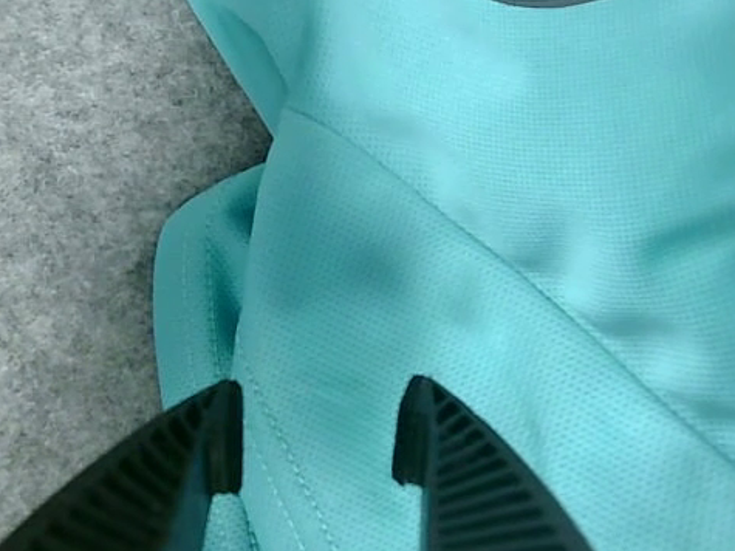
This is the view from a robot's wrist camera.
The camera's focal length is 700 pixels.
Which is closer to the camera if you compare the spot at pixel (290, 180) and the spot at pixel (98, 98)? I'd say the spot at pixel (290, 180).
Which is closer to the camera if you compare the spot at pixel (701, 76) and the spot at pixel (608, 492)? I'd say the spot at pixel (608, 492).
Let me know the depth of the spot at pixel (571, 217). Approximately 0.181 metres.
